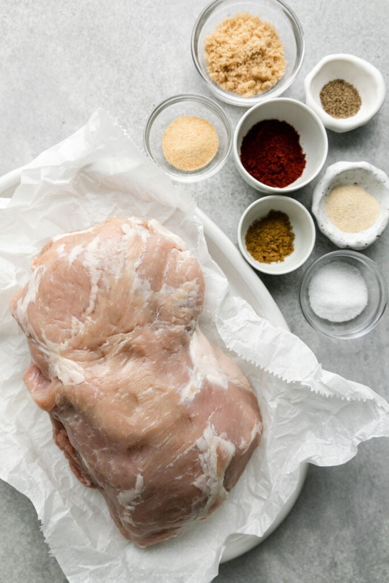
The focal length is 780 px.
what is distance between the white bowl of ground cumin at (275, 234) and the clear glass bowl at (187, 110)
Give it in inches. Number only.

5.4

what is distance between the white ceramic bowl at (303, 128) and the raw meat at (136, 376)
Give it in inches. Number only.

10.6

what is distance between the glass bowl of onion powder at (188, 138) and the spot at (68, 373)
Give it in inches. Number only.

9.4

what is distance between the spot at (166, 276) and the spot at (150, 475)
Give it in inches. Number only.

5.8

